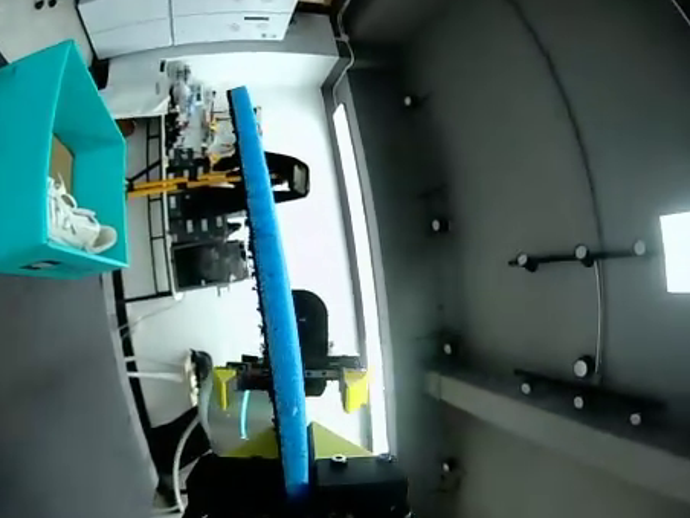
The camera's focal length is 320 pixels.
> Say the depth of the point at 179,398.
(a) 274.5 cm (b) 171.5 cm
(a) 274.5 cm
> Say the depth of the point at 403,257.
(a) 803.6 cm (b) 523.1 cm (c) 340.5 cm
(c) 340.5 cm
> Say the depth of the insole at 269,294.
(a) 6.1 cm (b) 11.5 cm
(a) 6.1 cm
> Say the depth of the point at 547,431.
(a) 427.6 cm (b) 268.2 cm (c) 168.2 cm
(c) 168.2 cm
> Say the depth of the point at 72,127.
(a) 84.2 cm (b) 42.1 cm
(b) 42.1 cm
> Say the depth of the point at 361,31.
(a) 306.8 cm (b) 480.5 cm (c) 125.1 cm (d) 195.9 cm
(a) 306.8 cm
